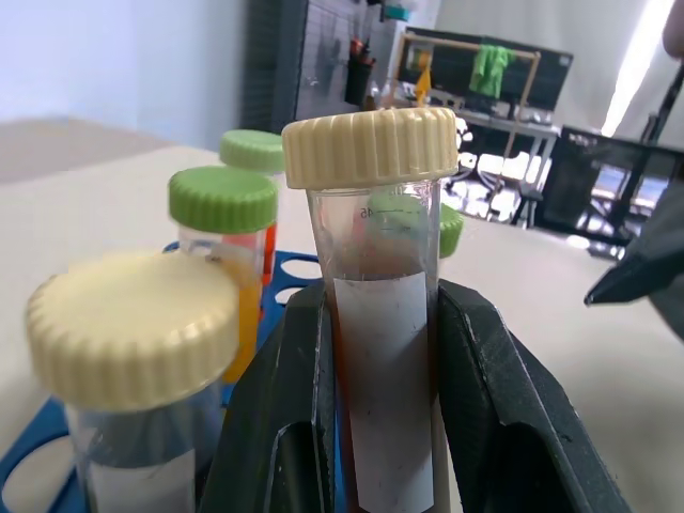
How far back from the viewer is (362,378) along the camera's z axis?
83mm

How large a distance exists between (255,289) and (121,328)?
9.1 cm

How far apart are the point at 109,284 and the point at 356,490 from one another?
68mm

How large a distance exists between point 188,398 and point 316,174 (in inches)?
1.95

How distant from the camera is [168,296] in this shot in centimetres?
8.2

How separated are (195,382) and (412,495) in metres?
0.05

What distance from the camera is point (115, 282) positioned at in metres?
0.08

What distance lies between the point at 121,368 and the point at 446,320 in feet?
0.19

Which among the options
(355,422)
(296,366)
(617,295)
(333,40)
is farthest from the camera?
(333,40)

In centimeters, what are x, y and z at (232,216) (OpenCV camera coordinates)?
(-3.5, -1.3, 13.5)

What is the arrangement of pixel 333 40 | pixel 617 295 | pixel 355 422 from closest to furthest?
1. pixel 355 422
2. pixel 617 295
3. pixel 333 40

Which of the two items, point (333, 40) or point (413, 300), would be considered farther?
point (333, 40)

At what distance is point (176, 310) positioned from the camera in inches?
3.11

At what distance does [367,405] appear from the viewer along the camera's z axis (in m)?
0.08

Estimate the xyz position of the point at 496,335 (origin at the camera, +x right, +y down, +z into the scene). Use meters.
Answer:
(0.026, 0.013, 0.070)

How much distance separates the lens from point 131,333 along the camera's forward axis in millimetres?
72

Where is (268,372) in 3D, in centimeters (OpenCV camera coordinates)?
(-1.2, 1.8, 6.6)

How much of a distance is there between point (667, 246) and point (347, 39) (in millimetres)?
1256

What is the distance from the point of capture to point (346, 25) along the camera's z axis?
47.90 inches

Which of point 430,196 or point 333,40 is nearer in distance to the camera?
point 430,196

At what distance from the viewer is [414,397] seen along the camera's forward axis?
0.08m

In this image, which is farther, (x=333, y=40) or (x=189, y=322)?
(x=333, y=40)

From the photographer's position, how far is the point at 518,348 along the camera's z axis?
6.9cm
